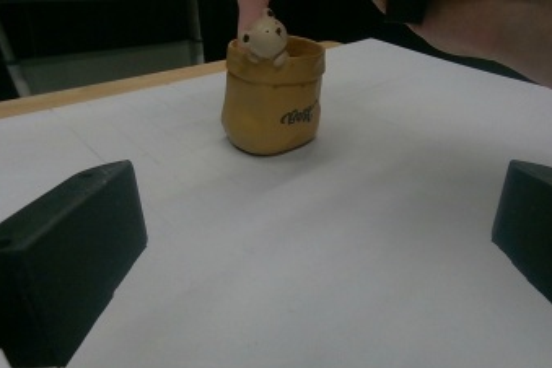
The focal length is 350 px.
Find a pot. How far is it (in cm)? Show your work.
Position in the image: (274, 101)
Opposite edges: (226, 79), (320, 87)
Size in pixels = sqrt((320 - 226)^2 + (87 - 79)^2) = 94 px
Real size ≈ 7.4 cm
Distance = focal length * real size / size in pixels = 350 * 7.4 / 94 = 27.6 cm
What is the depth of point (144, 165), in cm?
26.8
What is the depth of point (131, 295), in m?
0.174
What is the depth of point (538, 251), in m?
0.081
